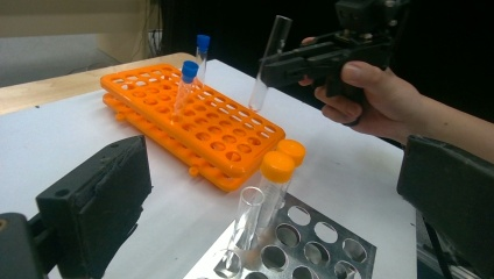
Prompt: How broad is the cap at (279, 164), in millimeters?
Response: ~20 mm.

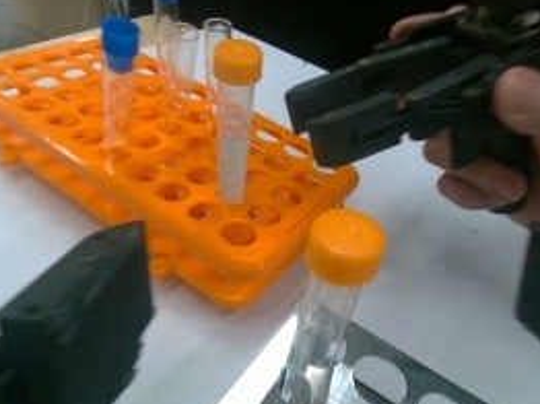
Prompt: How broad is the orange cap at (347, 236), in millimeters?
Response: ~19 mm.

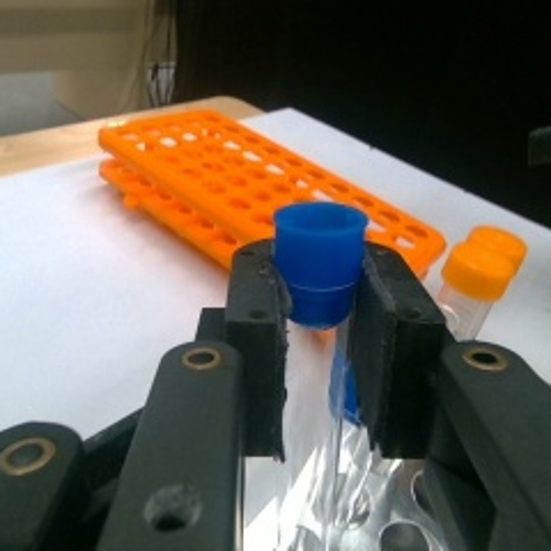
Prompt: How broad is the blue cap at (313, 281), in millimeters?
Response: ~17 mm.

